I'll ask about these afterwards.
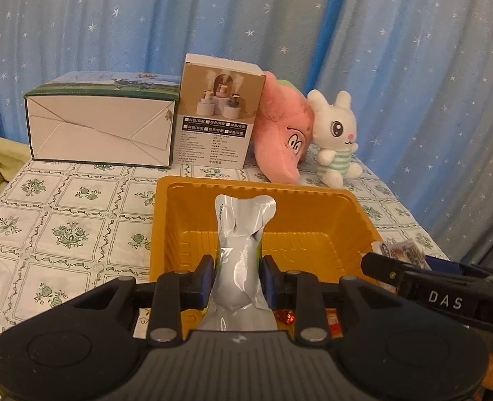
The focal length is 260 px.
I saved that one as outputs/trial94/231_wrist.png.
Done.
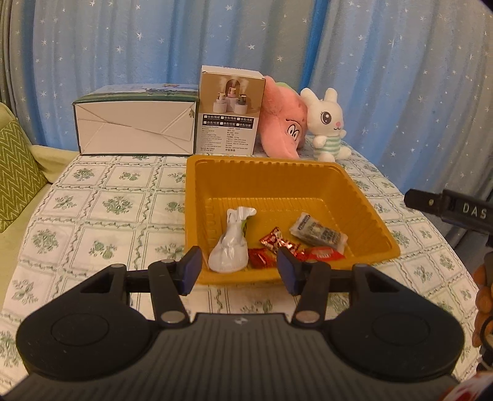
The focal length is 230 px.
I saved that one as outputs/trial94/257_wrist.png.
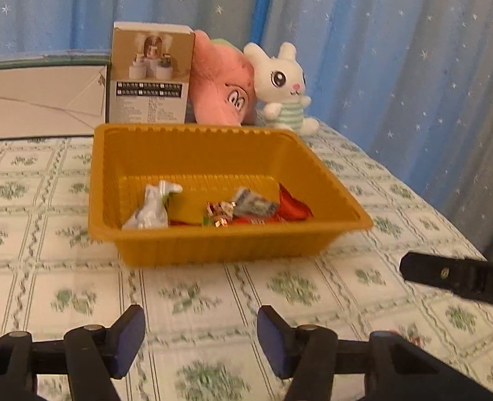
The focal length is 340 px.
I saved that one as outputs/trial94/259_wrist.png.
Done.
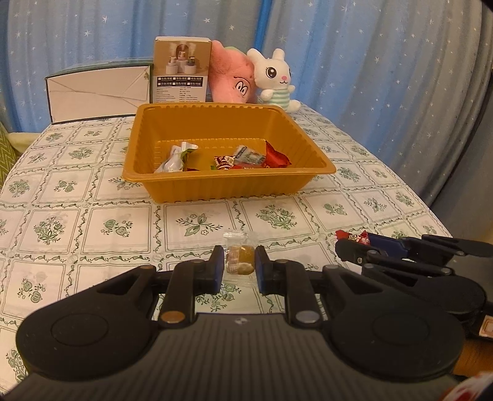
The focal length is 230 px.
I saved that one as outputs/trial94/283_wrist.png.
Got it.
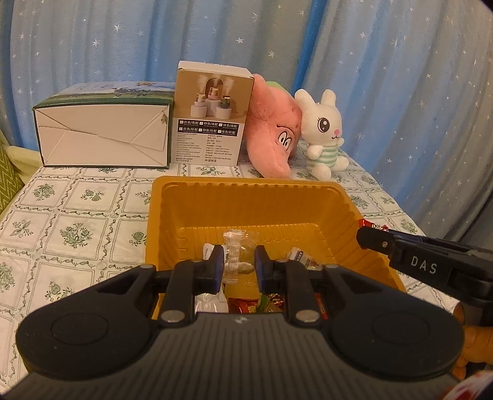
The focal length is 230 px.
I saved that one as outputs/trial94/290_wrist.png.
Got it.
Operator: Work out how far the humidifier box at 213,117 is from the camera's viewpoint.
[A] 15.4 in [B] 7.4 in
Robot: [A]
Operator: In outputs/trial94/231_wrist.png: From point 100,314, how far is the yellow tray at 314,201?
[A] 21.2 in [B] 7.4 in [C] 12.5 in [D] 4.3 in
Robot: [C]
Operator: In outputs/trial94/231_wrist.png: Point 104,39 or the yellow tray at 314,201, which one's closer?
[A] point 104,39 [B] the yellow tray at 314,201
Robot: [B]
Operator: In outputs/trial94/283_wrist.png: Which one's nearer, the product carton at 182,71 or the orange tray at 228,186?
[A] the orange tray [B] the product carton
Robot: [A]
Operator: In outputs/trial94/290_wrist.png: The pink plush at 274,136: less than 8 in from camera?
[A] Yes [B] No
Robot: [B]
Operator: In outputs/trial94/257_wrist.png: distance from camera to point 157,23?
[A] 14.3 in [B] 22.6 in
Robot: [B]
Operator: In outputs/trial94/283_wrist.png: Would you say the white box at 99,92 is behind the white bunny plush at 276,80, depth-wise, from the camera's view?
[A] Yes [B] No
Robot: [B]
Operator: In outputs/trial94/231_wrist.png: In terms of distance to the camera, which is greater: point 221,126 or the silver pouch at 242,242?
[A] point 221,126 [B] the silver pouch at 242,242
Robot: [A]
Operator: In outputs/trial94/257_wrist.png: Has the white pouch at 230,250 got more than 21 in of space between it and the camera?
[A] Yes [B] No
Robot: [B]
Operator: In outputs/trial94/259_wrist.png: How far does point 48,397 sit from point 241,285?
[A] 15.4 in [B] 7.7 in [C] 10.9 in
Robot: [B]
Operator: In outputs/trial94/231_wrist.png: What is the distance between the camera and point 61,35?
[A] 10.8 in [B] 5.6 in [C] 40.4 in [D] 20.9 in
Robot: [D]
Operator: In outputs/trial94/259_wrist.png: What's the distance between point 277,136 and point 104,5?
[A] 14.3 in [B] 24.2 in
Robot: [B]
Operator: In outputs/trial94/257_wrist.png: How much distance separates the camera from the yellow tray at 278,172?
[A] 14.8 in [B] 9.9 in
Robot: [A]
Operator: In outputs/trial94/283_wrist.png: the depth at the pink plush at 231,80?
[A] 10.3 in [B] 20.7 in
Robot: [B]
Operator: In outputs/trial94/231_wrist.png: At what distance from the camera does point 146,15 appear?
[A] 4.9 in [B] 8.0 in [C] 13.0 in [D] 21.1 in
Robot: [D]
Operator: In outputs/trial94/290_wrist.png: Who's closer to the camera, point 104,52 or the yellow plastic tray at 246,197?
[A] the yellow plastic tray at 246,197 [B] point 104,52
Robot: [A]
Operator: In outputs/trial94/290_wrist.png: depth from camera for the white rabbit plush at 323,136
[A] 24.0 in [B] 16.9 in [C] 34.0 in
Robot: [B]
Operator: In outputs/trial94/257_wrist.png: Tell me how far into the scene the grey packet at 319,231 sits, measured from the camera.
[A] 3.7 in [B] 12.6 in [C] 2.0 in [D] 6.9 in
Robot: [B]
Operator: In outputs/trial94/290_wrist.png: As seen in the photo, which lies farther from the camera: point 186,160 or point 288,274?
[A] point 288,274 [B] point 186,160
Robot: [B]
